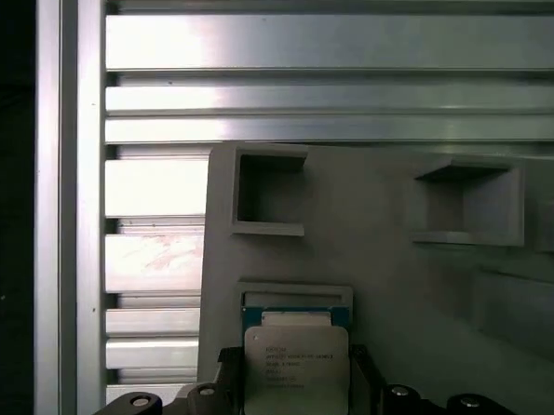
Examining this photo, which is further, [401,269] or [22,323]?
[22,323]

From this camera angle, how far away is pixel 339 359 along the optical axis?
148mm

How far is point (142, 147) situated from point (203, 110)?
0.039m

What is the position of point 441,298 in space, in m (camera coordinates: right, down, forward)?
(0.086, 0.048, 0.193)

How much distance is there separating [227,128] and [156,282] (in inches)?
3.57

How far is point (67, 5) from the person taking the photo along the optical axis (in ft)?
0.660

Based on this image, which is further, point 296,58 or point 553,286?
point 296,58

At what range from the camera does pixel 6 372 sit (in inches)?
38.35

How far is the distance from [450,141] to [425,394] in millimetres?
136

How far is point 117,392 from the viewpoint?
0.188 m

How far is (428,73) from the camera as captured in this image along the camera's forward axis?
206mm

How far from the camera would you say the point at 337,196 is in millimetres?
195

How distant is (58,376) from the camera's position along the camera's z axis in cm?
18.9

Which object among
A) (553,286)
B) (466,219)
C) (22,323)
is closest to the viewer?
(553,286)

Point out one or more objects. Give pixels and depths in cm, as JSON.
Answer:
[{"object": "cpu", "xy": [296, 372], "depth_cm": 14.7}]

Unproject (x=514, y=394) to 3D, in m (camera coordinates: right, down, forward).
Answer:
(0.125, 0.098, 0.191)

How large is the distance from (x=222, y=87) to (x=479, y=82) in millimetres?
143

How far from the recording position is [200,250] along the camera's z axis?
0.645 ft
